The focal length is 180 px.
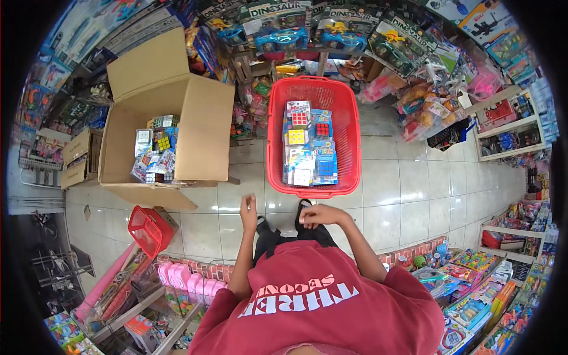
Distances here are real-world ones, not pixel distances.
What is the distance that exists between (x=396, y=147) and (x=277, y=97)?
4.458 feet

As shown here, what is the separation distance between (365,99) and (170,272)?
2036 millimetres

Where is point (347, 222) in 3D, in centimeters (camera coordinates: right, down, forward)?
(16.2, 10.5, 45.8)

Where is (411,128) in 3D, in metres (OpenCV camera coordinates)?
(0.796, -0.348, 0.920)

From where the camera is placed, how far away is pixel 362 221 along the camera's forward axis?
1.392 meters

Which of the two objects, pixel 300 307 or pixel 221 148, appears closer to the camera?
pixel 300 307

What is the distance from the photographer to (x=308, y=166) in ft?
2.148

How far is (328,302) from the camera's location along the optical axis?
20.0 cm

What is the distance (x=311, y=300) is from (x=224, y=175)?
432mm

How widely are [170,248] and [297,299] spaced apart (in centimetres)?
172.7

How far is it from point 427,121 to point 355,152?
0.694 meters

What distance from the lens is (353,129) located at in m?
0.557

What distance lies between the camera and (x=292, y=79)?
0.555m

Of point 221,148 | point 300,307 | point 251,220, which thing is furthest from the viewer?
point 251,220

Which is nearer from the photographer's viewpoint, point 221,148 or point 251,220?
point 221,148

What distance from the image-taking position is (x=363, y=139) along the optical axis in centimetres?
143.4

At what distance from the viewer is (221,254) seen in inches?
55.84

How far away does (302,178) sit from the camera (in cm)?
64.1

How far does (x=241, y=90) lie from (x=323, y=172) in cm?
80.0

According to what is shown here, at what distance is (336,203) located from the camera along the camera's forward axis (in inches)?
53.61

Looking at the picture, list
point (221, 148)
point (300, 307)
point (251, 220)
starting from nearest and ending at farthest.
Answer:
point (300, 307), point (221, 148), point (251, 220)

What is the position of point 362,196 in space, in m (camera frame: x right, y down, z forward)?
(0.625, 0.110, 1.408)
